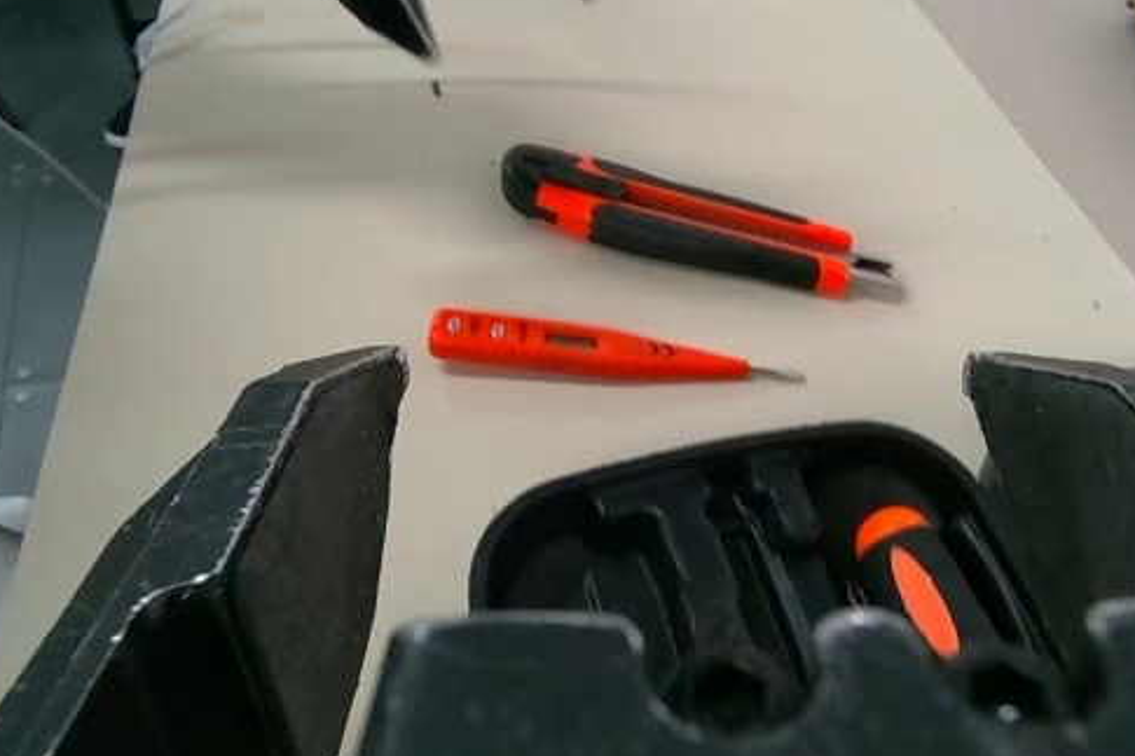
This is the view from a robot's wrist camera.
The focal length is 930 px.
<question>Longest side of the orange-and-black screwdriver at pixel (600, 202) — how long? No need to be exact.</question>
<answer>15 centimeters</answer>
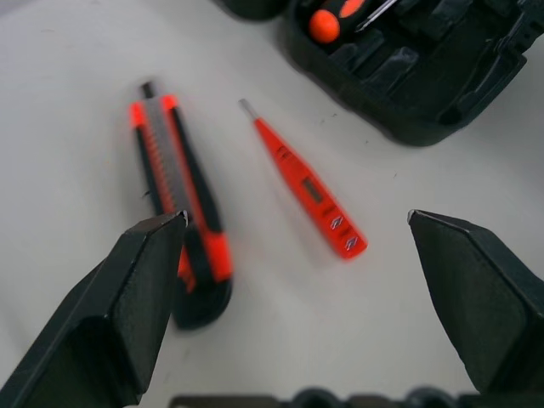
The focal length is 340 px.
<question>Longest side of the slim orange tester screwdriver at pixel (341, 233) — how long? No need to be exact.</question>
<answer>12 centimeters</answer>
